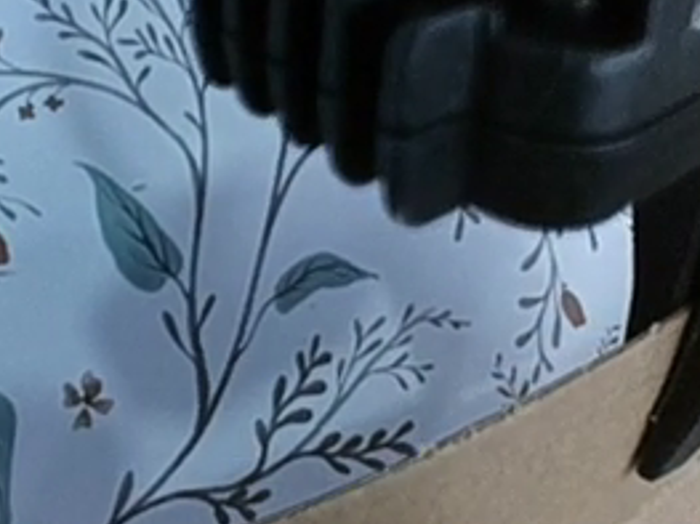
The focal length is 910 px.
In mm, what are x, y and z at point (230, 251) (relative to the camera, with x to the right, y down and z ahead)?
(-27, -2, 205)

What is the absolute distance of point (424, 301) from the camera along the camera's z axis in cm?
22.6

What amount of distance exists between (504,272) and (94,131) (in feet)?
0.367

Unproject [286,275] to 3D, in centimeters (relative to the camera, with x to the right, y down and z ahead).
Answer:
(-1.5, 0.3, 21.0)

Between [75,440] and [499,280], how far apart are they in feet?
0.383

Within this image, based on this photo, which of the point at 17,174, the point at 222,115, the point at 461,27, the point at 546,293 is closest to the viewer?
the point at 461,27

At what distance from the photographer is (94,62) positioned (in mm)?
203

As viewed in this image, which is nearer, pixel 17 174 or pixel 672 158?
pixel 672 158

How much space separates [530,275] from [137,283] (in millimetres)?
108

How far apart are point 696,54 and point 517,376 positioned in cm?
19.1

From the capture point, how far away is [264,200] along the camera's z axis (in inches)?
8.38

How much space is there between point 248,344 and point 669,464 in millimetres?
98

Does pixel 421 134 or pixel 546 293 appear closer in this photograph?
pixel 421 134

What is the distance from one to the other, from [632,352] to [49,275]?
0.397ft

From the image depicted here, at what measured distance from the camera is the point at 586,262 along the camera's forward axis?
25.5cm

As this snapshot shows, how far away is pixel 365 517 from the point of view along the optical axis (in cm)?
9.6

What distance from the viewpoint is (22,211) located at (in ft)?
0.608

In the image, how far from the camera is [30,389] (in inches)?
6.93

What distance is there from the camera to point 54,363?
180 millimetres

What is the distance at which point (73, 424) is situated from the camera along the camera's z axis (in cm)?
17.8

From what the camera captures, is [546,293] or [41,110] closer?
[41,110]

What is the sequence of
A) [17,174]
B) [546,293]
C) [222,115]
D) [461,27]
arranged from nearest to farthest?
[461,27] → [17,174] → [222,115] → [546,293]

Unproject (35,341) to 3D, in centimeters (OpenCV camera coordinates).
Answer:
(-6.4, 1.7, 17.9)
